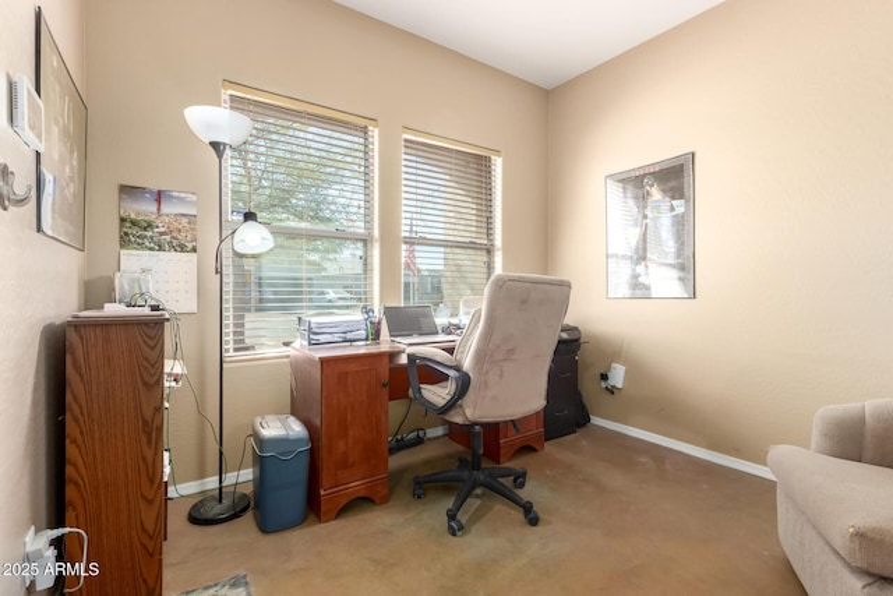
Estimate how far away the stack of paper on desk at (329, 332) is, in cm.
222.5
